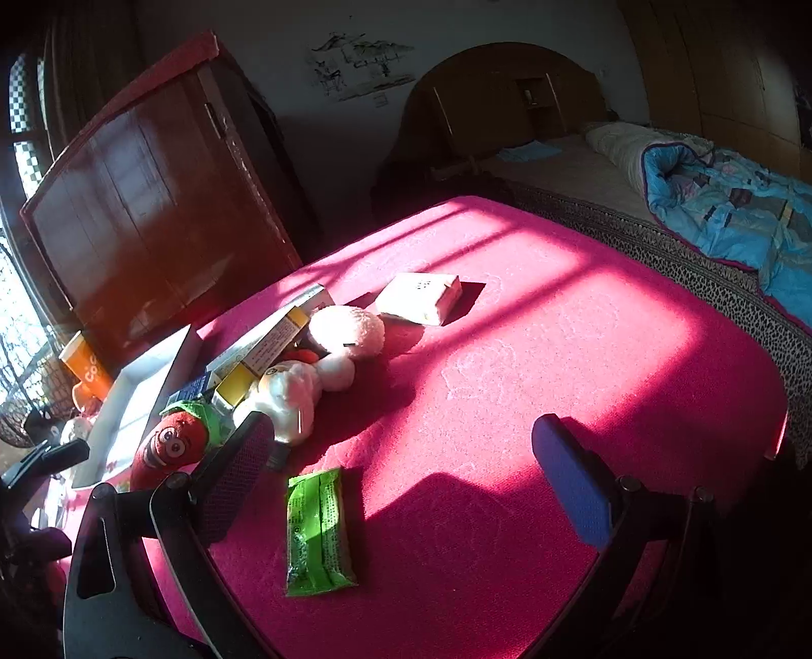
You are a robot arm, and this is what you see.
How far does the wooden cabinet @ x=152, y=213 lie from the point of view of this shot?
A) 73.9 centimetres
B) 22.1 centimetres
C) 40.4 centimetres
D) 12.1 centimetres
C
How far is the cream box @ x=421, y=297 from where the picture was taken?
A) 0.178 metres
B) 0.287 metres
B
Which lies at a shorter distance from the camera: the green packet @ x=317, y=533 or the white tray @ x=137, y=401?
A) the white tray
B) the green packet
B
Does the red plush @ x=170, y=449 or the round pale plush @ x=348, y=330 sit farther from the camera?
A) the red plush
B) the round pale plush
B
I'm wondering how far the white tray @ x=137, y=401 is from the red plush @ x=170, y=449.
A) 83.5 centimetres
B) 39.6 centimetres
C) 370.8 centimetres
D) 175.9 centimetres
B
